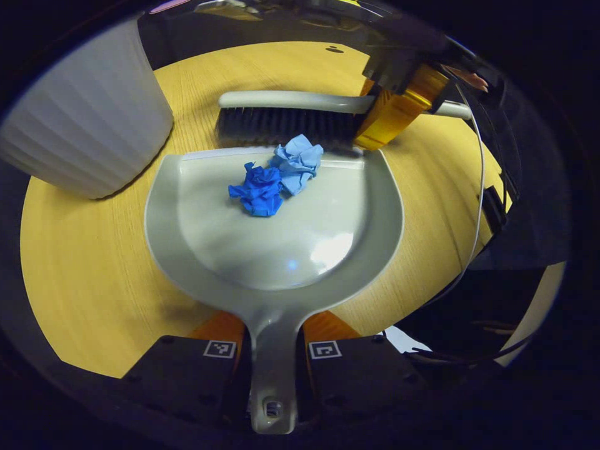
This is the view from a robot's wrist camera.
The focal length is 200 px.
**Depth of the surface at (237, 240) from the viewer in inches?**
5.0 in

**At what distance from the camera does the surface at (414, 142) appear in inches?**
6.7 in

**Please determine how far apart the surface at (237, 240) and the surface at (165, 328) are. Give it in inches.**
4.3 in

